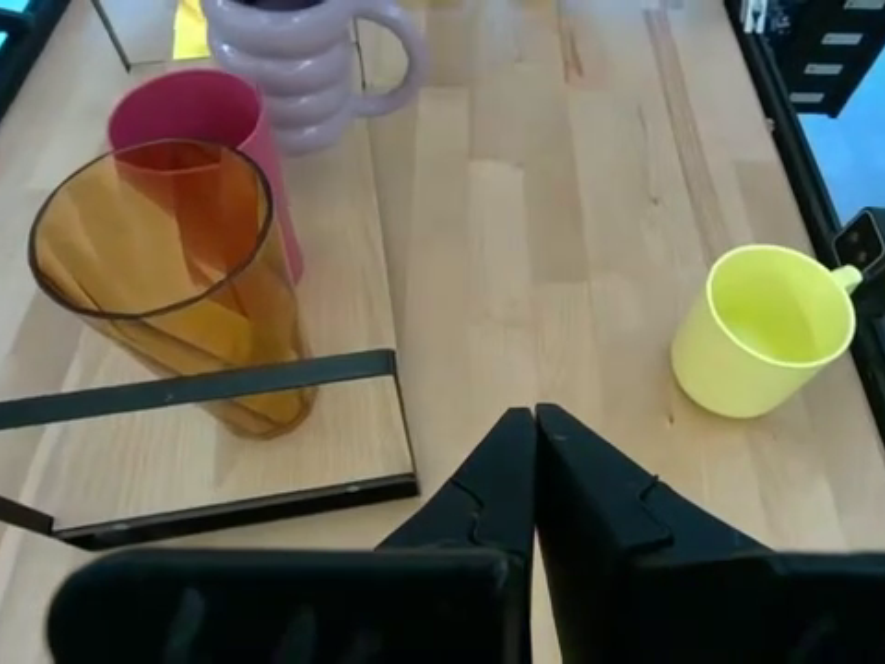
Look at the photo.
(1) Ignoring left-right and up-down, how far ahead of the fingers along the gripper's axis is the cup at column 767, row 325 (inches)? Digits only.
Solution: 11.2
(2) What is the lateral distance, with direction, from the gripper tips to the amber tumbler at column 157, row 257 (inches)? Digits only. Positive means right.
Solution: -6.0
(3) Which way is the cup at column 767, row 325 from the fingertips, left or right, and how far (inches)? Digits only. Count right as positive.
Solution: +7.6
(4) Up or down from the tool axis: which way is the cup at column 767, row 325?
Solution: down
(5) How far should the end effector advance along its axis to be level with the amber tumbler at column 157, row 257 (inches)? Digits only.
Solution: 6.8
